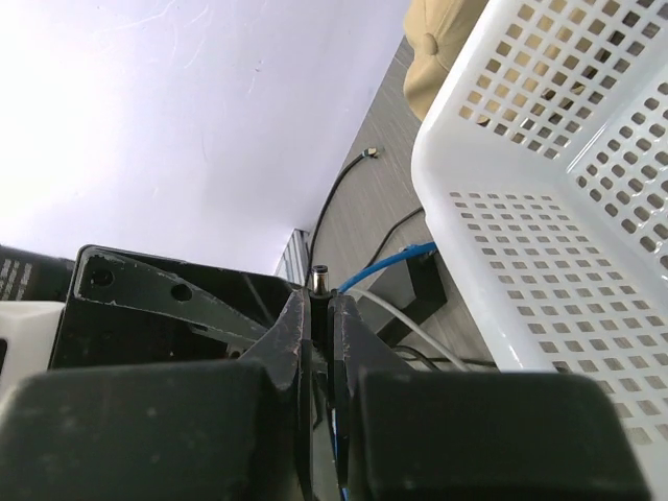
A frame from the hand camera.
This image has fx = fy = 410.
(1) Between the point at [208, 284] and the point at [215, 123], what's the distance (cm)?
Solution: 55.6 centimetres.
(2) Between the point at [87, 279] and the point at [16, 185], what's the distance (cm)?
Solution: 68.1 centimetres.
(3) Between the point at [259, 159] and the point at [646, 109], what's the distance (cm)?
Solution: 60.0 centimetres.
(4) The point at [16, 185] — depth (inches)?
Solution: 26.9 inches.
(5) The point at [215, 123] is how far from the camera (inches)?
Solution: 26.9 inches.
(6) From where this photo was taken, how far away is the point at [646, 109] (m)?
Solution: 0.240 metres.
